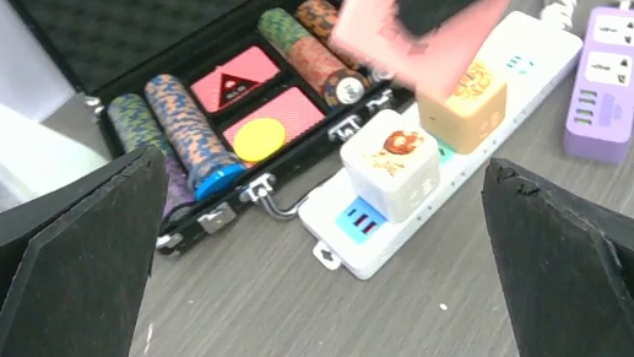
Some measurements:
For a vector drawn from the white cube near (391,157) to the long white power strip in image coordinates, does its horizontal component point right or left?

right

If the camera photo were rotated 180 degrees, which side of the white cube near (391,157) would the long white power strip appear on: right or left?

left

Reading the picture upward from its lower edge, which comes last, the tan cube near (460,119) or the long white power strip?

the long white power strip

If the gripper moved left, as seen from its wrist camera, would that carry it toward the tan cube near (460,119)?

no

